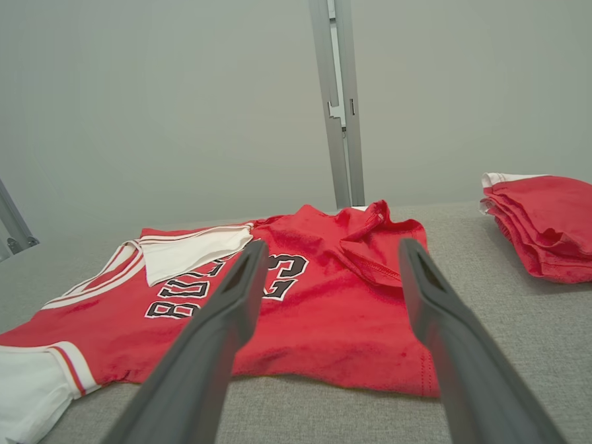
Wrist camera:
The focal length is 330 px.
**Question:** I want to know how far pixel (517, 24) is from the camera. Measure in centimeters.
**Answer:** 59.0

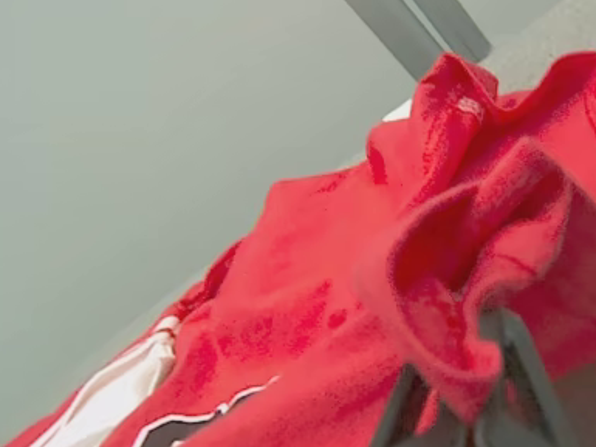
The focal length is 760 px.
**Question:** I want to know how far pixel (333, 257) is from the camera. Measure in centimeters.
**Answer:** 29.2

